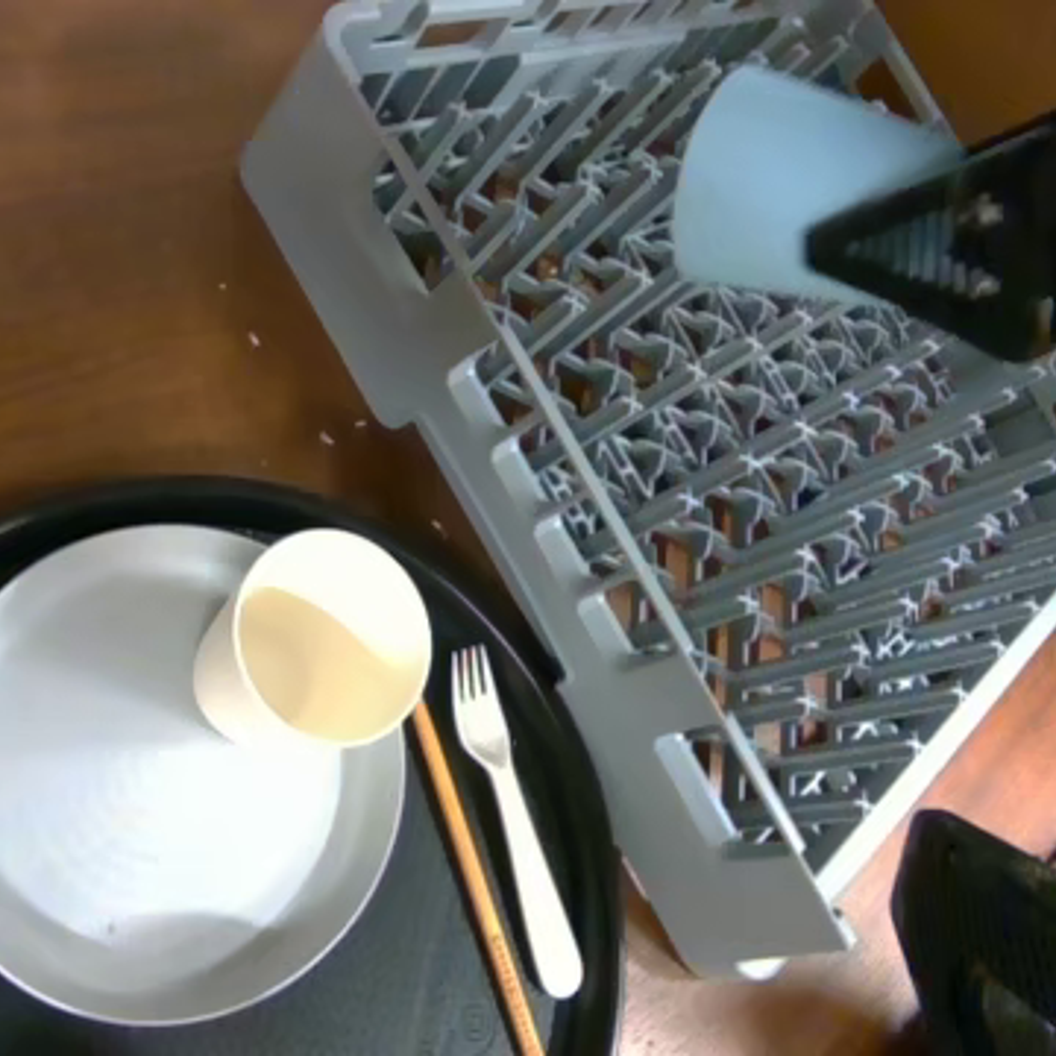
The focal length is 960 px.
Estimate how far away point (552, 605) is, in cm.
44.0
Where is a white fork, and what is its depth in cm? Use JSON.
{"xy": [476, 693], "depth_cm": 44.8}
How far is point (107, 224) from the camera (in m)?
0.449
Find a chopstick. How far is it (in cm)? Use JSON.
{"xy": [494, 940], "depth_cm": 41.6}
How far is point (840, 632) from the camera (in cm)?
56.0
